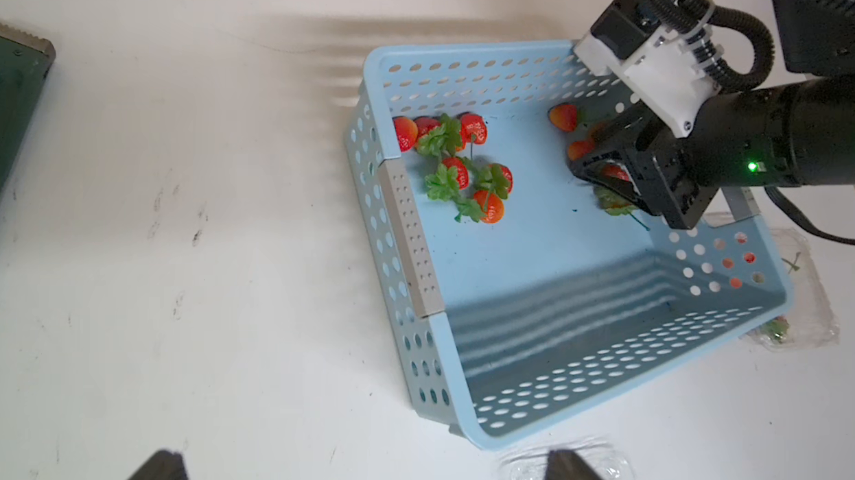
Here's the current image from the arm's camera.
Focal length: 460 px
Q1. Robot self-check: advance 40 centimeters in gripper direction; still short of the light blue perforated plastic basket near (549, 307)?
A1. no

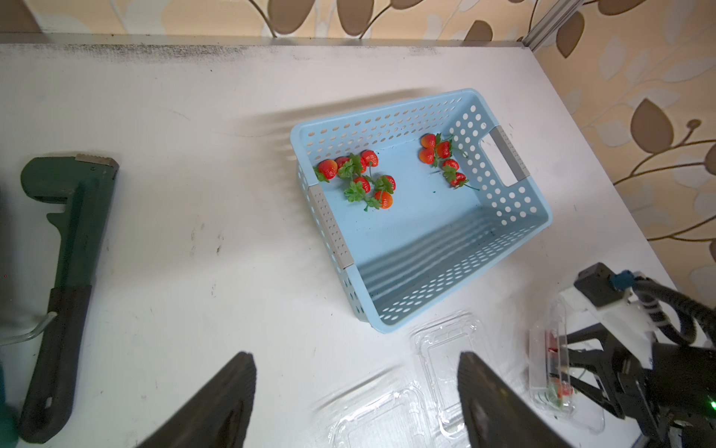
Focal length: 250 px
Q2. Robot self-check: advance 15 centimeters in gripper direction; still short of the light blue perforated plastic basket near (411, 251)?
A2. yes

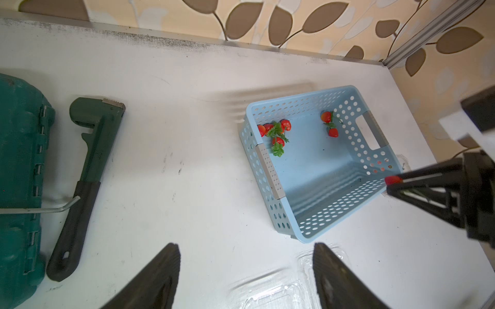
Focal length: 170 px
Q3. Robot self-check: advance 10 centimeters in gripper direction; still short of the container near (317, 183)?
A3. yes

